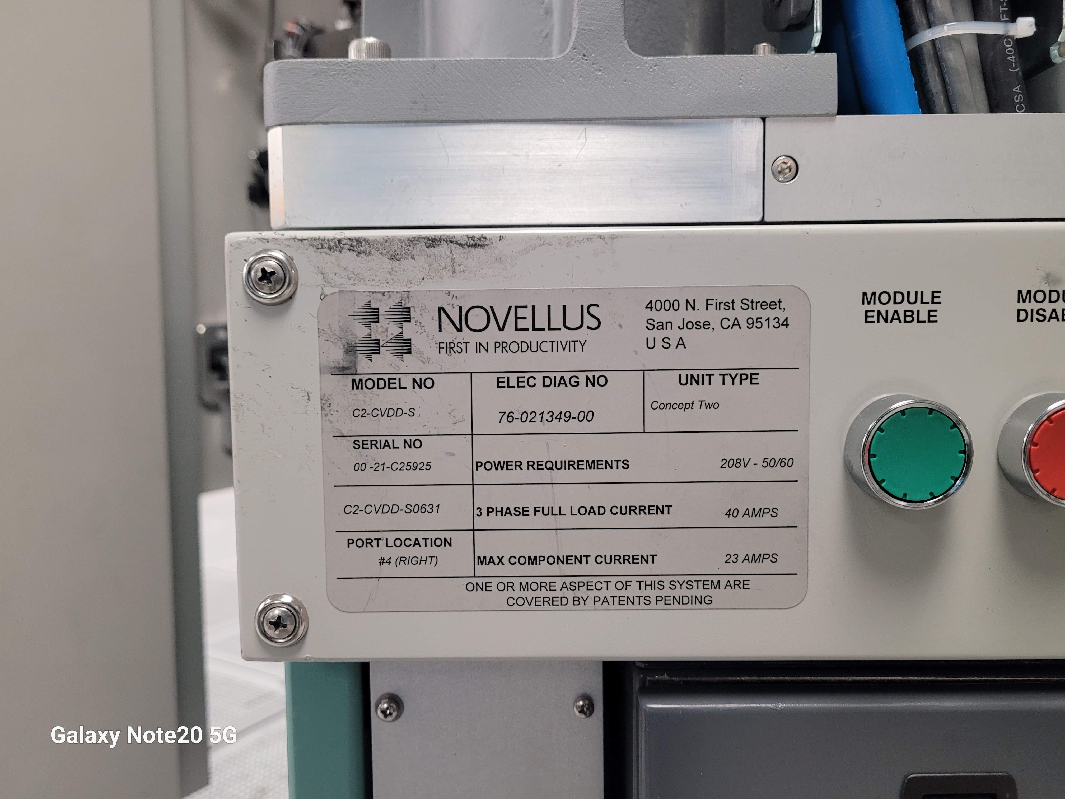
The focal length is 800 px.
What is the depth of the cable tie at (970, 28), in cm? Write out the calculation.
Endpoints: (906, 40), (1035, 25)
Actual span ≈ 4.2 cm
Apparent span = sqrt((1035 - 906)^2 + (40 - 25)^2) = 130 px
Depth = focal length * actual span / apparent span = 800 * 4.2 / 130 = 25.8 cm
